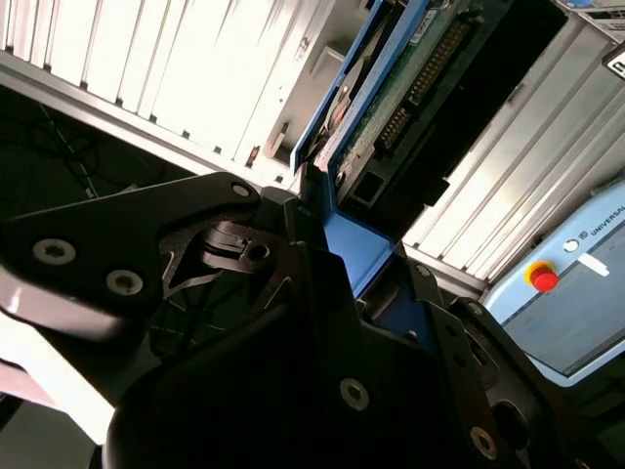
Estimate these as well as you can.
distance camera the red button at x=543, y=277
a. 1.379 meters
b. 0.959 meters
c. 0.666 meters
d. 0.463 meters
d
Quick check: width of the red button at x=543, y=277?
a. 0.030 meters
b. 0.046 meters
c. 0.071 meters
a
